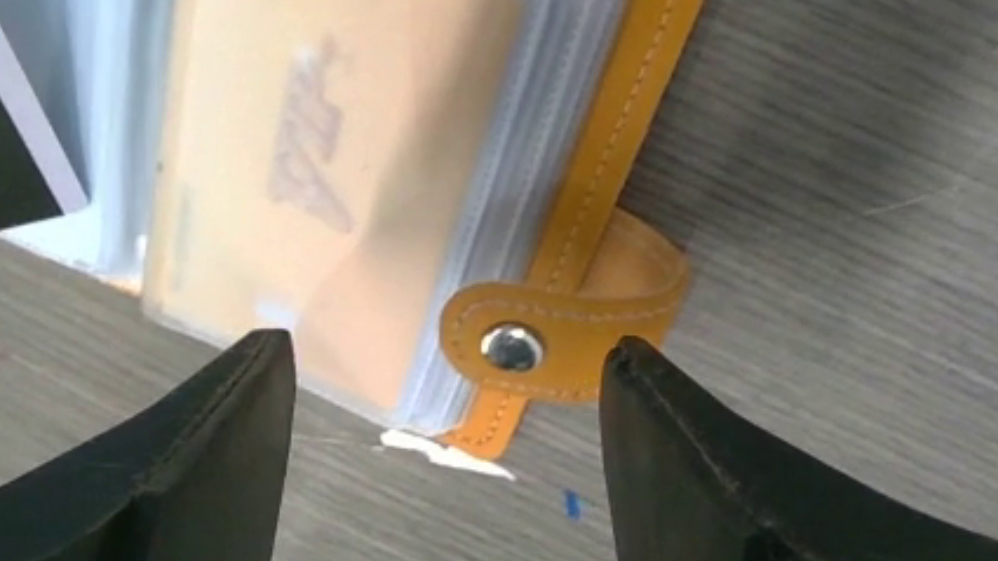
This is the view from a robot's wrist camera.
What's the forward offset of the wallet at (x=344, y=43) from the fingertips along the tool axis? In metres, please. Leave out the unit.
0.038
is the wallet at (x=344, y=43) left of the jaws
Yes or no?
Yes.
